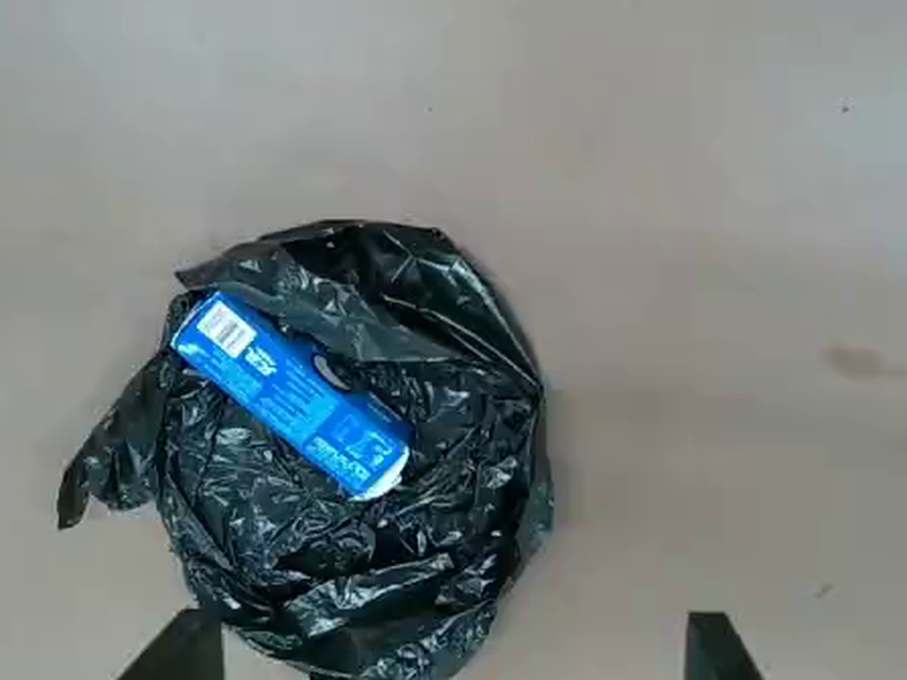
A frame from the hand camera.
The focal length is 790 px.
the blue packet measured length	18.5 cm
width across the blue packet	6.1 cm
depth at the black bag	63.6 cm
line length the blue packet at (278, 378) to the black bag at (372, 591)	19.8 cm
